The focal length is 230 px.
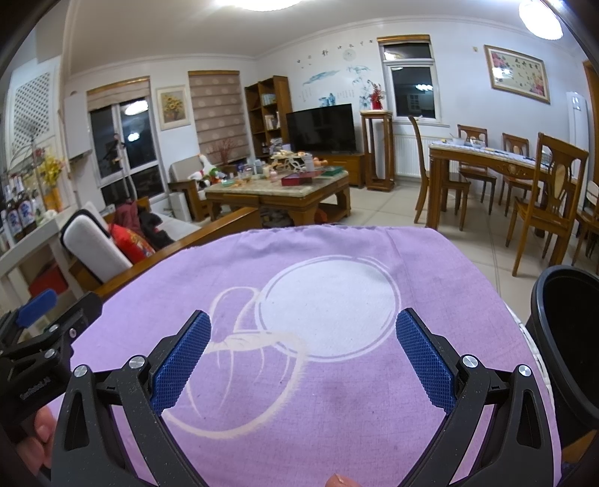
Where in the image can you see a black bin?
(565, 344)

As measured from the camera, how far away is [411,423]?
97 millimetres

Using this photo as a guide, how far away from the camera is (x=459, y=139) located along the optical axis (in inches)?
53.66

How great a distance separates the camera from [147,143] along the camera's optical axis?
2.689 m

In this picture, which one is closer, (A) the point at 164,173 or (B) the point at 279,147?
(A) the point at 164,173

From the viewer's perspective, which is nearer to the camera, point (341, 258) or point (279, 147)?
point (341, 258)

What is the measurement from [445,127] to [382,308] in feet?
10.885

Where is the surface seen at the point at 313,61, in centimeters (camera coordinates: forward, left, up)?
(291.3, -22.1, 312.7)

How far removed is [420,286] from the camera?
0.643 ft

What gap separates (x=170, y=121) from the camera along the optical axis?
110.71 inches

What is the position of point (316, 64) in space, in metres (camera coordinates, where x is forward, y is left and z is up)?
(2.930, -0.257, 3.054)

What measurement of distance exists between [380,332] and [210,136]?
4130mm

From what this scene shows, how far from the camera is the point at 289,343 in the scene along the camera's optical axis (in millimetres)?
171

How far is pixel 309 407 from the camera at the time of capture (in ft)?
0.399

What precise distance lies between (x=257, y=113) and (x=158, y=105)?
1.845 metres

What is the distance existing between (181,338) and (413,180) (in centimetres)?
346.5

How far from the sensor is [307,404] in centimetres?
12.3

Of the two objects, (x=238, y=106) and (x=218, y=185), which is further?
(x=238, y=106)
